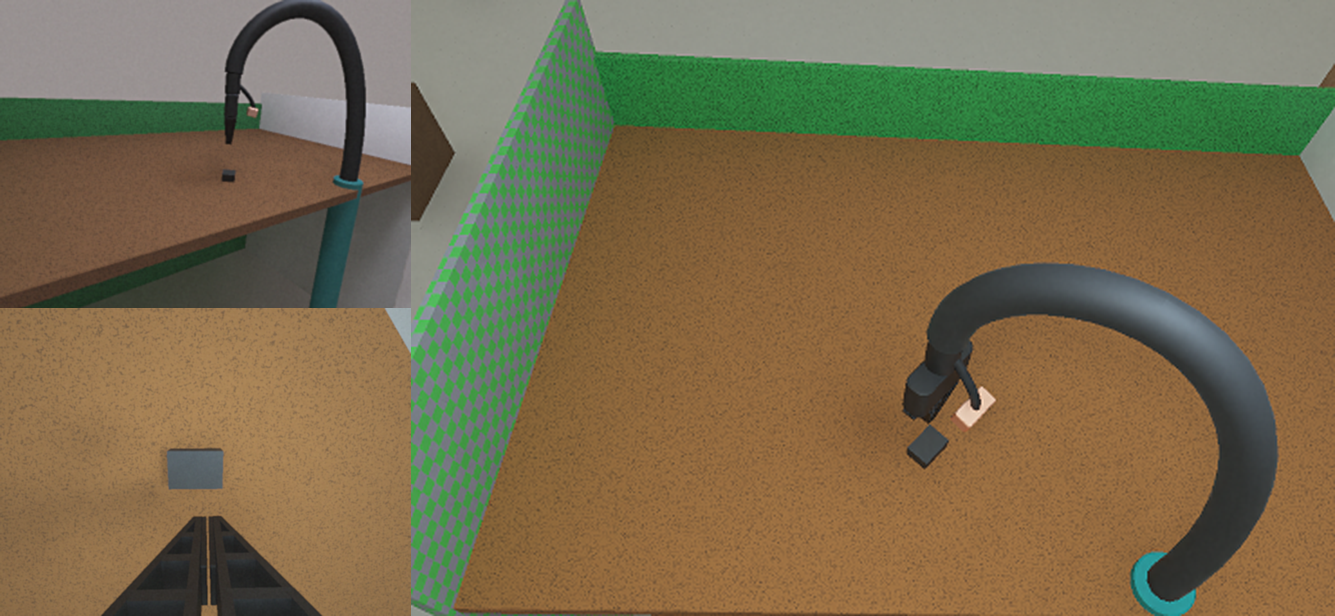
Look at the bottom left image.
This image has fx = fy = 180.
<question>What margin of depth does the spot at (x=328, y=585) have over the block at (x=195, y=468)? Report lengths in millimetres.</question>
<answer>roughly 64 millimetres</answer>
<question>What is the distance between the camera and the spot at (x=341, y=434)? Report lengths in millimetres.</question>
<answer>roughly 206 millimetres</answer>
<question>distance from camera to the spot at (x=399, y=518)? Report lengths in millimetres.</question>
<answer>roughly 231 millimetres</answer>
